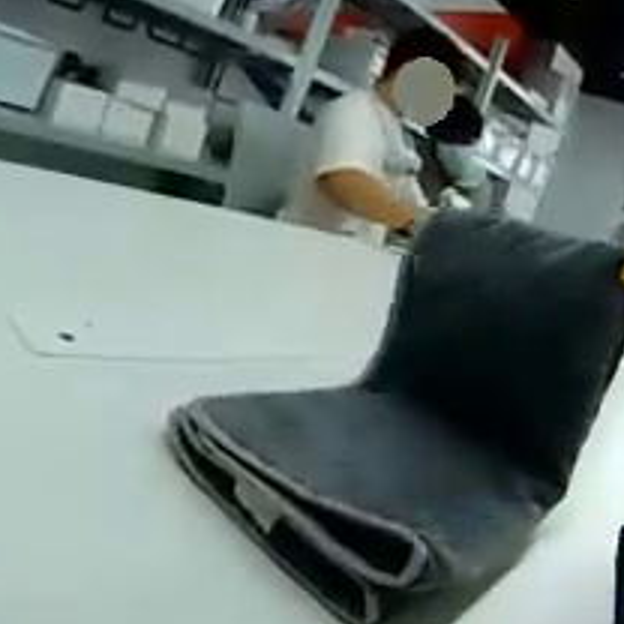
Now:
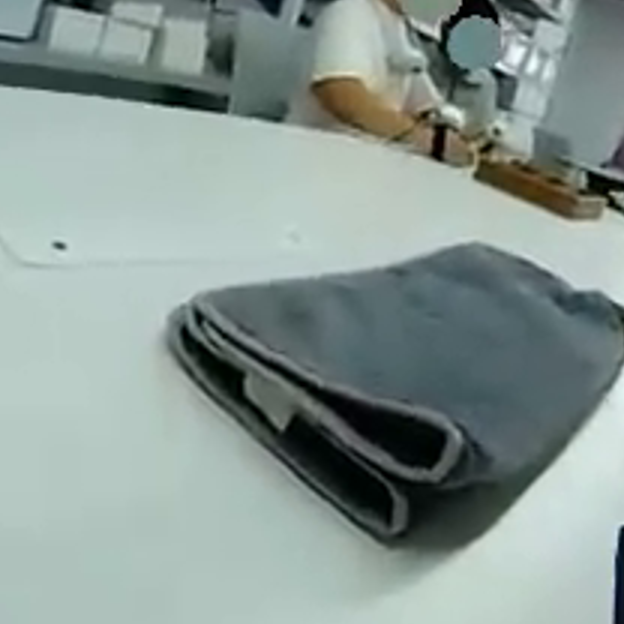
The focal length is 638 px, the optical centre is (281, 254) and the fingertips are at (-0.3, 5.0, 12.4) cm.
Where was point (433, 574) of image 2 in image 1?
out of view
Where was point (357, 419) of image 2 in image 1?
[335, 526]
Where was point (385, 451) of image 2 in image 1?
[359, 557]
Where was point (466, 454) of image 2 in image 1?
[429, 564]
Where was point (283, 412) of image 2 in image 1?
[269, 516]
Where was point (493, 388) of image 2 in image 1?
[461, 502]
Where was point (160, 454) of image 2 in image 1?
[155, 547]
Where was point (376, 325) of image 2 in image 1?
[357, 437]
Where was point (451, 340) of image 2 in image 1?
[426, 453]
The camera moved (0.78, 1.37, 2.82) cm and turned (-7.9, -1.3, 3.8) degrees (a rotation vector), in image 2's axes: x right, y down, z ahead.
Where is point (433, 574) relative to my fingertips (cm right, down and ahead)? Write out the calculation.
Same point in image 1: out of view, so can't triangulate
Estimated depth ≈ 19.9 cm
Right of the camera ≈ 5.3 cm
Down from the camera ≈ 11.2 cm
From the fingertips = (right, down, depth) - fingertips = (5.3, 11.2, 19.9) - (-0.3, 5.0, 12.4) = (5.6, 6.2, 7.5) cm
Would closing now pinch that exact spot? no
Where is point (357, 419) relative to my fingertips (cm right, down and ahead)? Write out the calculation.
Same point in image 1: (335, 526)
Lens distortion: too large to triangulate
Estimated depth ≈ 22.7 cm
Right of the camera ≈ 2.8 cm
Down from the camera ≈ 6.0 cm
From the fingertips = (right, down, depth) - fingertips = (2.8, 6.0, 22.7) - (-0.3, 5.0, 12.4) = (3.1, 1.0, 10.3) cm
Would closing now pinch that exact spot? no
